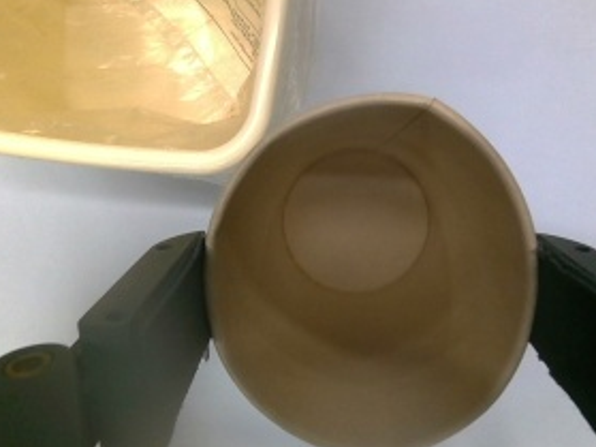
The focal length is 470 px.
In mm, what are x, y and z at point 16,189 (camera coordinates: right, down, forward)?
(-192, -23, 328)

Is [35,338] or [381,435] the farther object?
[35,338]

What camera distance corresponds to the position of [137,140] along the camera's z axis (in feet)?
0.652

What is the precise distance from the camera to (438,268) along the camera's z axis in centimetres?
13.7

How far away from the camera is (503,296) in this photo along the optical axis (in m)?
0.091

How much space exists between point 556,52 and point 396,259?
0.777 ft

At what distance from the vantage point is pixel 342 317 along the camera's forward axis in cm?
14.7

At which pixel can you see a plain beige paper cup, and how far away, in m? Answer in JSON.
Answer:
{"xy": [368, 268], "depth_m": 0.163}

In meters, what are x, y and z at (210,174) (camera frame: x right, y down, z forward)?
(-0.033, -0.019, 0.180)

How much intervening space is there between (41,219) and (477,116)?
0.308 m

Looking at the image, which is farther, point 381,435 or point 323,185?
point 323,185

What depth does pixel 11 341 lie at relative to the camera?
1.127 ft

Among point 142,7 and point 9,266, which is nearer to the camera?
point 142,7

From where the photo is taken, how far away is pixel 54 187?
1.071ft

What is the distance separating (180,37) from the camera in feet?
0.998

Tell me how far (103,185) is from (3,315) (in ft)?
0.399

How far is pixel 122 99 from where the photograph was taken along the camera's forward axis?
310 mm

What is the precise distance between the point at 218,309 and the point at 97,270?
27.3 centimetres
